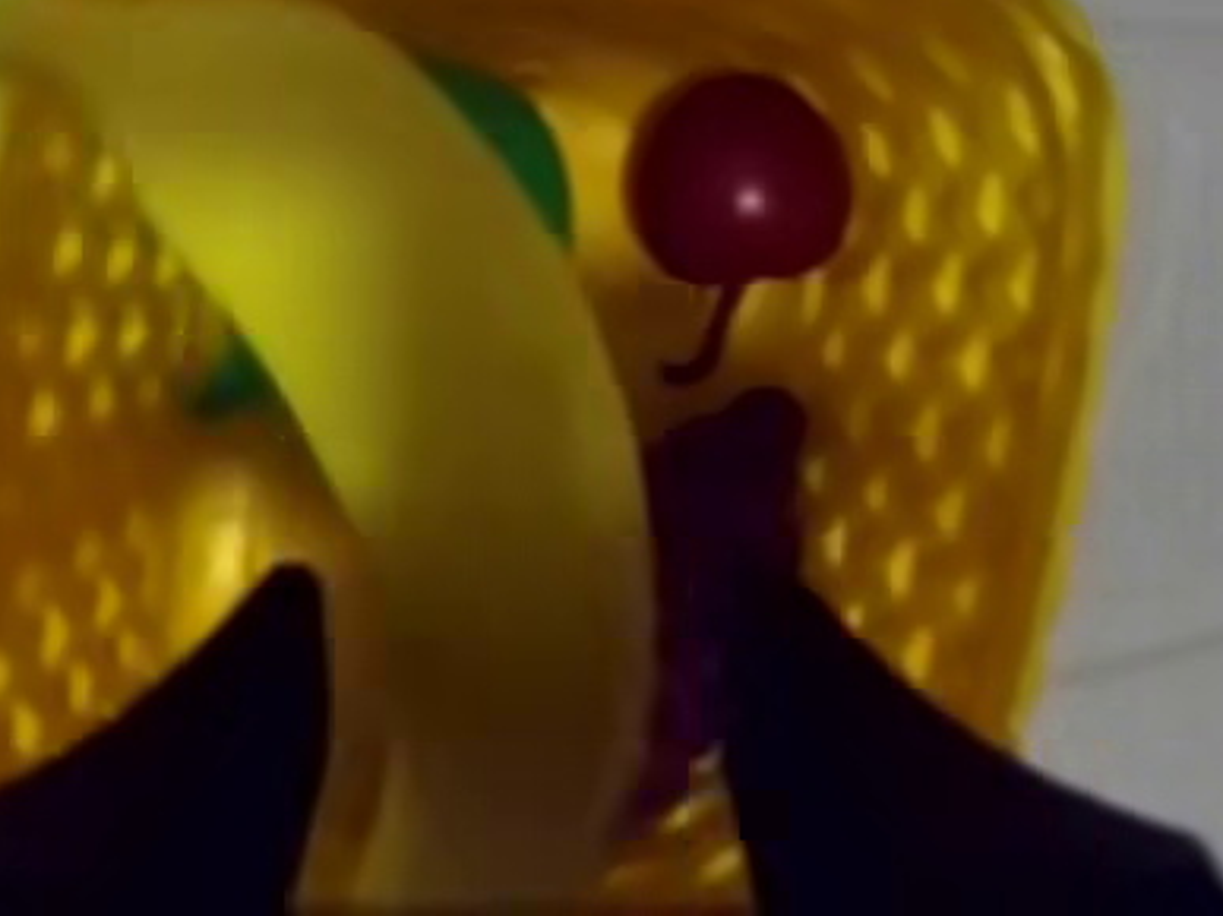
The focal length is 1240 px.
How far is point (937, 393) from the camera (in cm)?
23.2
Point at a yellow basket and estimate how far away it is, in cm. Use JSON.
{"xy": [993, 26], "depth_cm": 19.6}
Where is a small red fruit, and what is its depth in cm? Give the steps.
Position in the image: (741, 175)
Edges: (642, 241), (852, 196)
Span in the image = sqrt((852 - 642)^2 + (241 - 196)^2) = 215 px
Physical span: about 4.3 cm
Distance = focal length * physical span / span in the image = 1240 * 4.3 / 215 = 24.8 cm
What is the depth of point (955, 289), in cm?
23.0
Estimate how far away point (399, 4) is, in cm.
22.4
